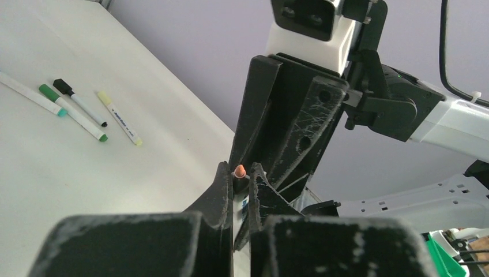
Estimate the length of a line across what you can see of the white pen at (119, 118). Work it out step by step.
Physical span: about 12.4 cm
Opposite edges: (99, 91), (140, 145)
Apparent span = sqrt((140 - 99)^2 + (145 - 91)^2) = 68 px
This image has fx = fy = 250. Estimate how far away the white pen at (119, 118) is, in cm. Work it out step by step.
Distance = focal length * physical span / apparent span = 250 * 12.4 / 68 = 45.6 cm
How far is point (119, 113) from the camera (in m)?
0.442
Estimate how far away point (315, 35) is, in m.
0.162
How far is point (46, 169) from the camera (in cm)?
30.3
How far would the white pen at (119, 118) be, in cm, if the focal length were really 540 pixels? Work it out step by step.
Distance = focal length * physical span / apparent span = 540 * 12.4 / 68 = 98.5 cm
